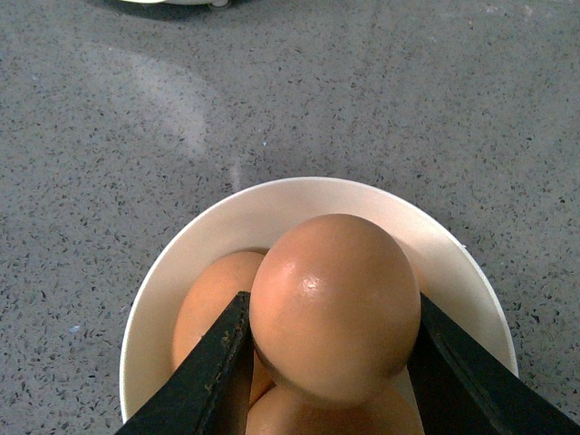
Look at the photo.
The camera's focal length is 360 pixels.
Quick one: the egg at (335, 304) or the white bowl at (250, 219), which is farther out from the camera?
white bowl
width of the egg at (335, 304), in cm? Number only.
3.9
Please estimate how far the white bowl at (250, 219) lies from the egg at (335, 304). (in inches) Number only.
2.7
